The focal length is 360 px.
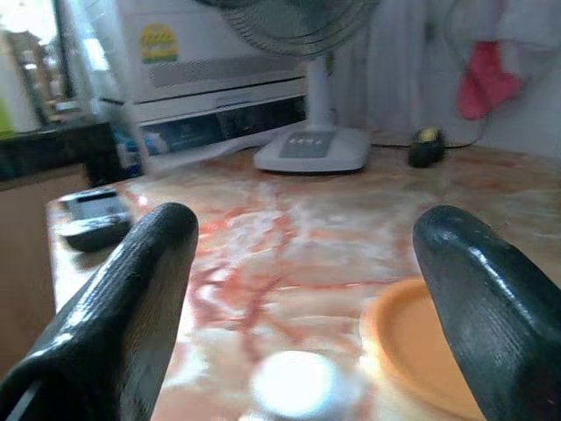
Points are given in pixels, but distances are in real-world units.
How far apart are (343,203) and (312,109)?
33.0 centimetres

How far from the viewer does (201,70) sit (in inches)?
38.19

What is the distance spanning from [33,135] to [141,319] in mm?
1034

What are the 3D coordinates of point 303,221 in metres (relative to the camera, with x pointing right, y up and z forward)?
(0.032, -0.021, 0.538)

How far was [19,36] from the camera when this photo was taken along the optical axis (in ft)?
2.997

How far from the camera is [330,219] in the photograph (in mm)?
536

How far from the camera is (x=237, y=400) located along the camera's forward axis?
27.3 centimetres

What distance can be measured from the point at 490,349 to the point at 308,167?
0.664m

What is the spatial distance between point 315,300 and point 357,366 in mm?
91

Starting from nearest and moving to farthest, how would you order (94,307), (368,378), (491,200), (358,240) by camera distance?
(94,307) < (368,378) < (358,240) < (491,200)

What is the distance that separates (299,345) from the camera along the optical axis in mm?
317

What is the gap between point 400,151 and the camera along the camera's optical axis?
2.711 ft

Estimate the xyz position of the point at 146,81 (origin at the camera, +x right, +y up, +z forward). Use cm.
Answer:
(-34.5, 32.2, 90.4)

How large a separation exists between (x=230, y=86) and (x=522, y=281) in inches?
42.10

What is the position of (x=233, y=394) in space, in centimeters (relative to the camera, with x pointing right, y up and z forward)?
(-3.8, -14.7, 27.8)

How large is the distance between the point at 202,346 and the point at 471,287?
299 millimetres

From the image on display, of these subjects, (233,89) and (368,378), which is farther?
(233,89)

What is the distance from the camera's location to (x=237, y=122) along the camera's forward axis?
3.480 ft

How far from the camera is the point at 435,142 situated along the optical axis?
2.356 ft

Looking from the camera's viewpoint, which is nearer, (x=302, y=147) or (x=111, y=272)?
(x=111, y=272)

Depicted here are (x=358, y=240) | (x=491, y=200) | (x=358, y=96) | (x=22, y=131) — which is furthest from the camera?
(x=358, y=96)

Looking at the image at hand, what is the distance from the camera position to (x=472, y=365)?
7.5cm

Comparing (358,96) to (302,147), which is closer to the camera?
(302,147)
